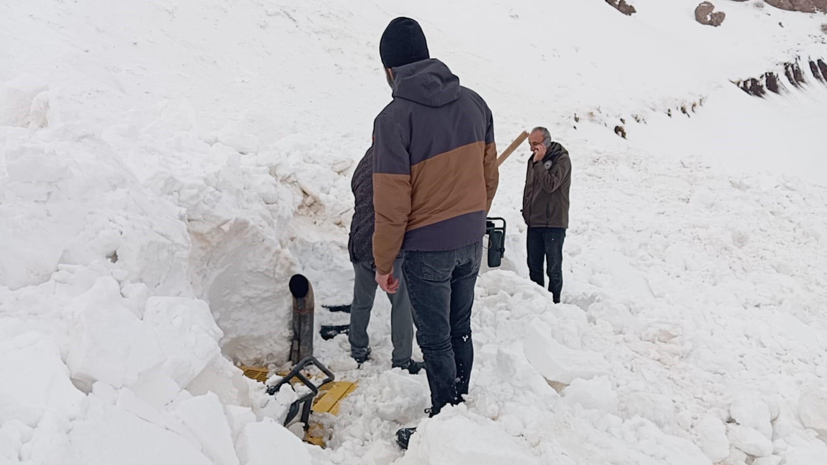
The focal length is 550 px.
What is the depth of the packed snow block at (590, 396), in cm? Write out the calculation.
Endpoints: (564, 397), (617, 394)
Actual size: about 30.9 cm
Size in pixels = sqrt((617 - 564)^2 + (397 - 394)^2) = 53 px
Distance = focal length * actual size / size in pixels = 550 * 30.9 / 53 = 320.7 cm
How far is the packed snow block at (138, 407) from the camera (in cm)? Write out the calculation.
Endpoints: (116, 397), (166, 425)
Actual size: about 19.8 cm
Size in pixels = sqrt((166 - 116)^2 + (425 - 397)^2) = 57 px
Distance = focal length * actual size / size in pixels = 550 * 19.8 / 57 = 191.1 cm
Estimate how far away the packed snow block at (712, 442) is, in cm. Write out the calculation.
Endpoints: (707, 416), (718, 462)
Actual size: about 28.4 cm
Size in pixels = sqrt((718 - 707)^2 + (462 - 416)^2) = 47 px
Distance = focal length * actual size / size in pixels = 550 * 28.4 / 47 = 332.3 cm
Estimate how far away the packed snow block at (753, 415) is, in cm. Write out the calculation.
Endpoints: (729, 408), (772, 428)
Actual size: about 30.3 cm
Size in pixels = sqrt((772 - 729)^2 + (428 - 408)^2) = 47 px
Distance = focal length * actual size / size in pixels = 550 * 30.3 / 47 = 354.6 cm
